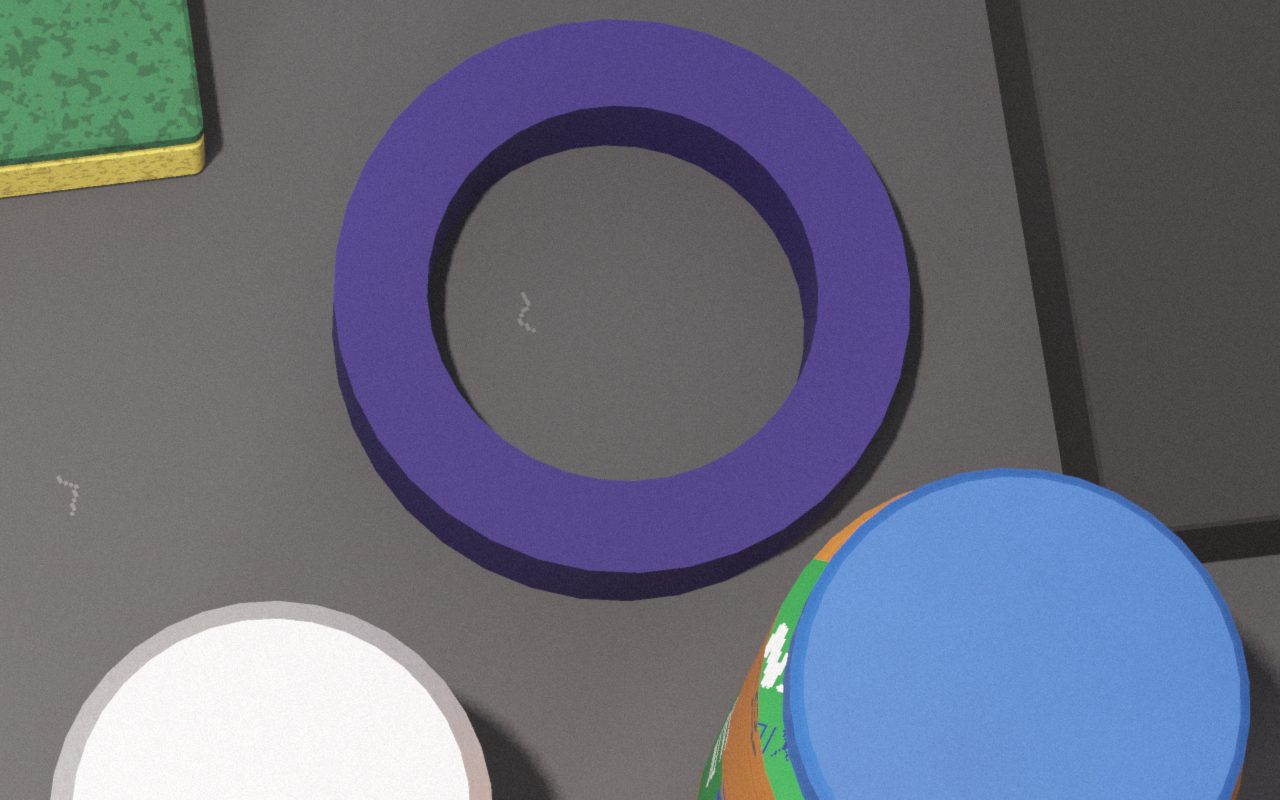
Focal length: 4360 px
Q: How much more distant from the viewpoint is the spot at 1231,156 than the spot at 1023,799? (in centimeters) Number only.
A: 15.1
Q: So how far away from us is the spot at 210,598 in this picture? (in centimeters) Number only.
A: 84.5
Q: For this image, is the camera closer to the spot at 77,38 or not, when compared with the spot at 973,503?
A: No
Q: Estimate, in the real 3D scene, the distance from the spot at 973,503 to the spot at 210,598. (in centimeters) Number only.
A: 19.3
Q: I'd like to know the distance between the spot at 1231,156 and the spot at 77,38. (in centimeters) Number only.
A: 22.6
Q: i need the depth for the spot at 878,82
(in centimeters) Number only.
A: 88.5
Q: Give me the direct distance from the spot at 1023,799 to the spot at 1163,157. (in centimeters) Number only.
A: 19.1
